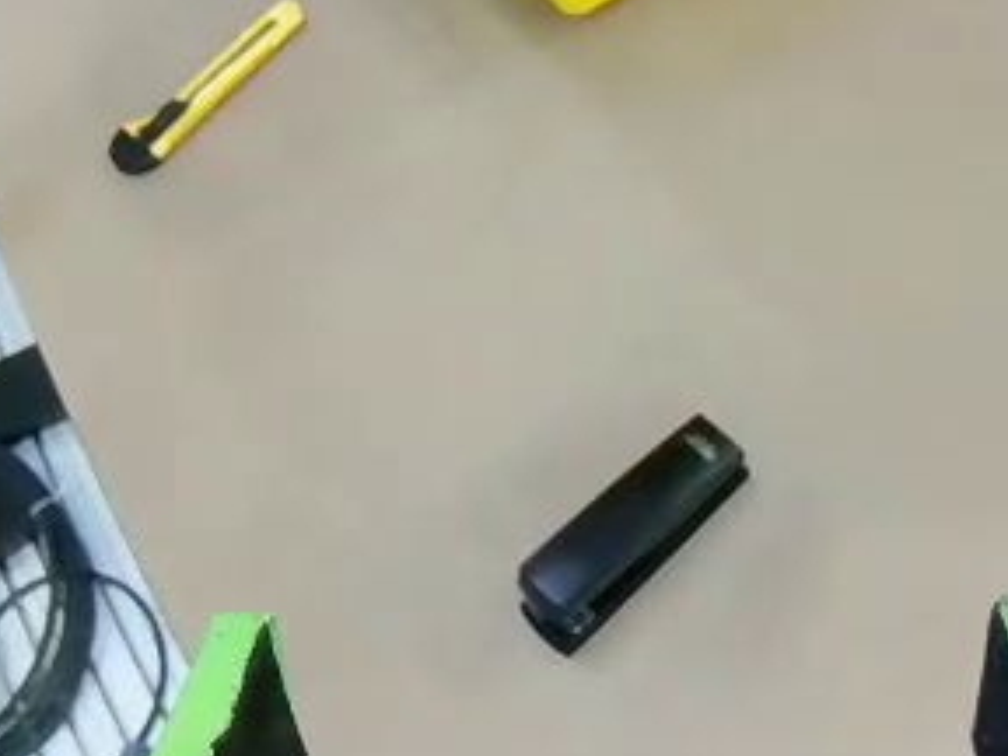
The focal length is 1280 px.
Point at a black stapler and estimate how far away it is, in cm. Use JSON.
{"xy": [631, 533], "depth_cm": 52.7}
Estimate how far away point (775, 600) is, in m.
0.550
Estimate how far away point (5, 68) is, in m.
0.767
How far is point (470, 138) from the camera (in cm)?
69.2
